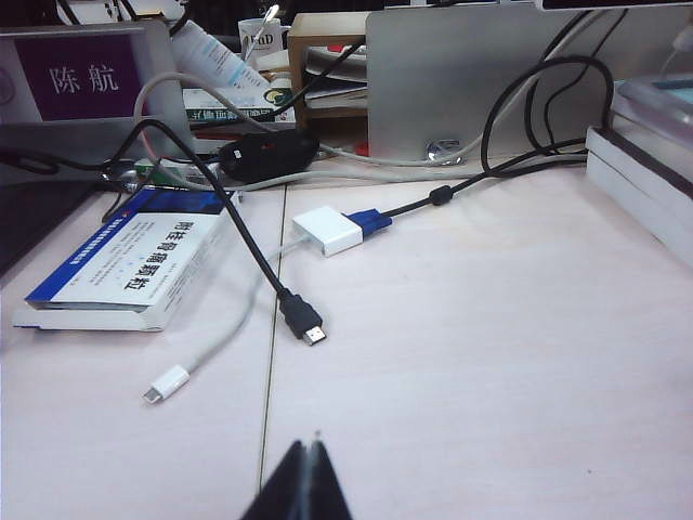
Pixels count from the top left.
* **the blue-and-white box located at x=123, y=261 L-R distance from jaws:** 170mm left.
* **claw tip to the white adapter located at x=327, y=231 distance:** 334mm.
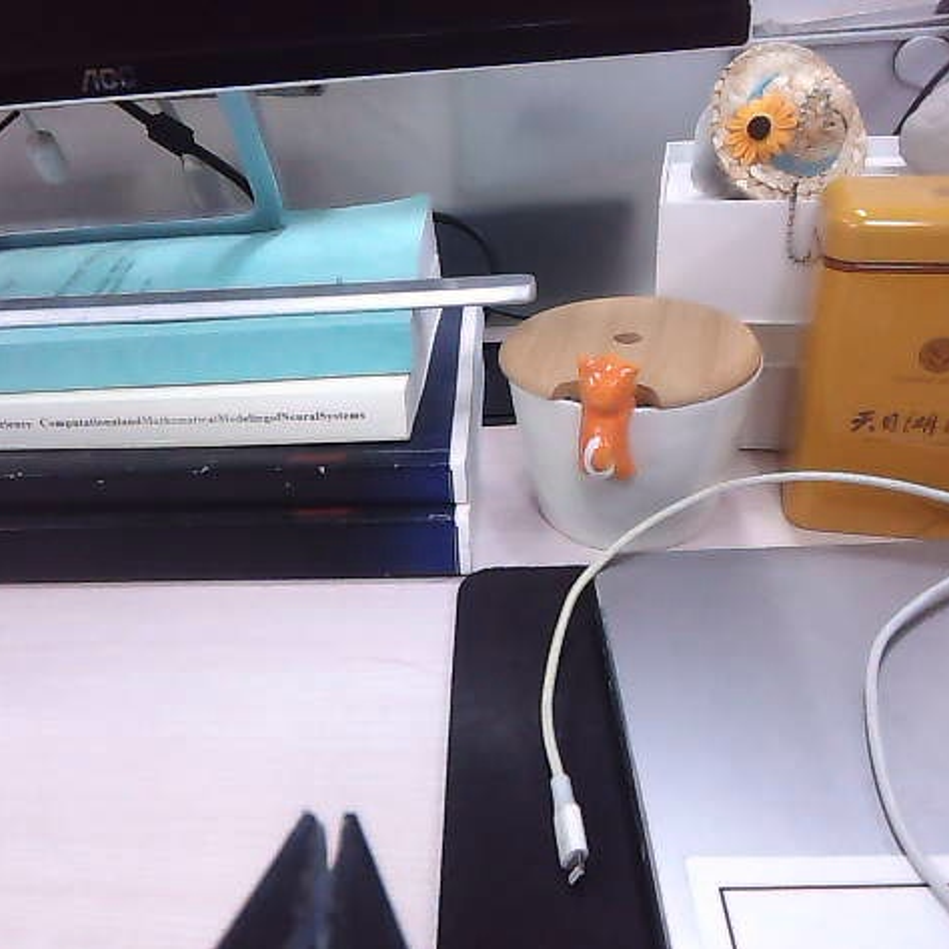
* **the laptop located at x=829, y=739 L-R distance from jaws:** 122mm right.
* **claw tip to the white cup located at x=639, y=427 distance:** 264mm.
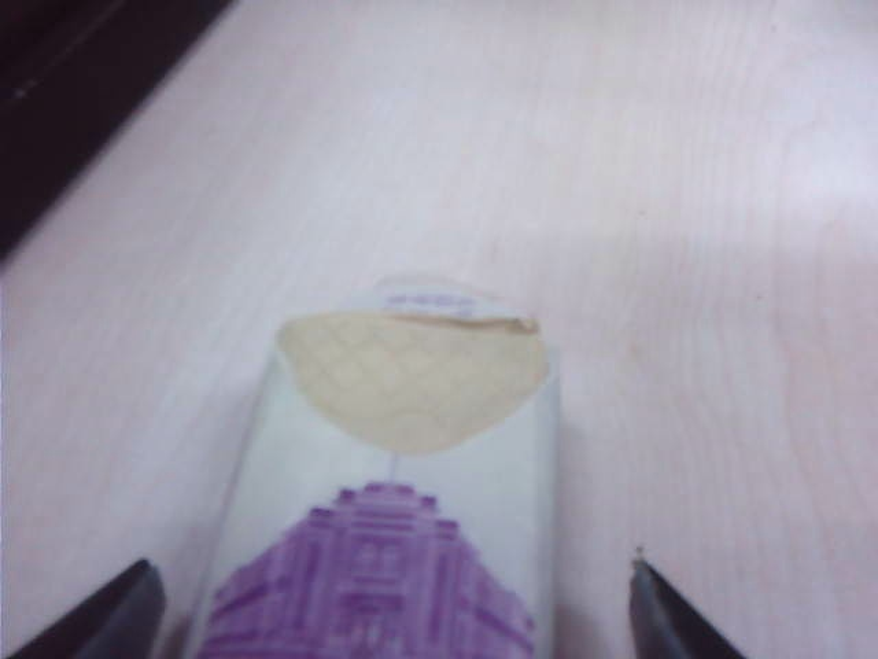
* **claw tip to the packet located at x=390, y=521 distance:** 11mm.
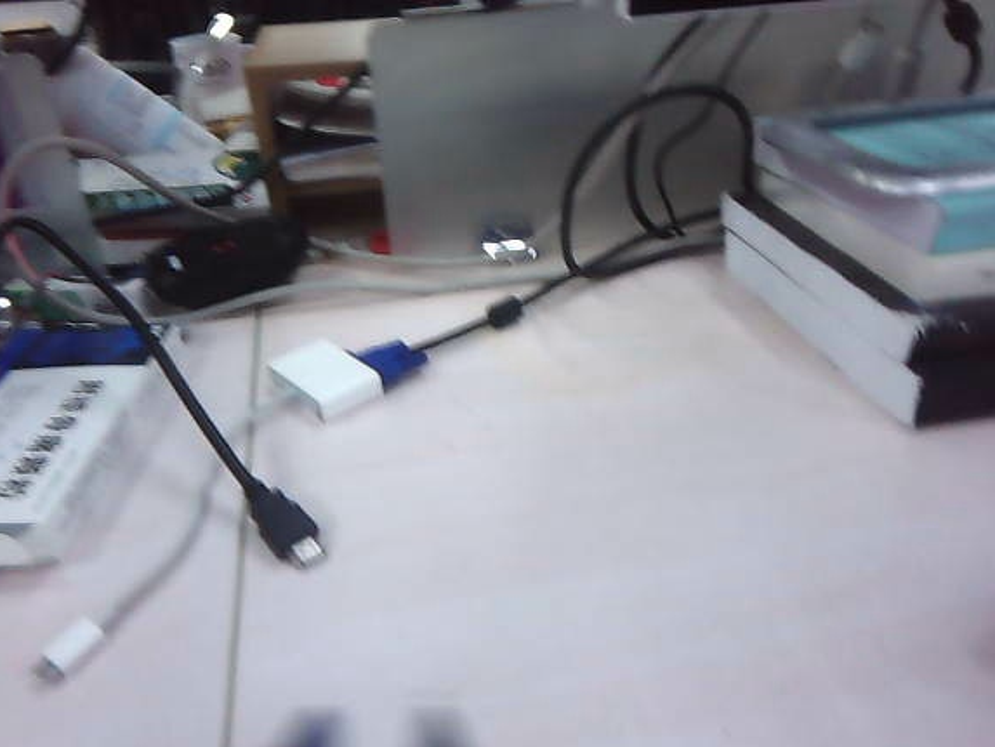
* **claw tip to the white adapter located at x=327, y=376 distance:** 348mm.
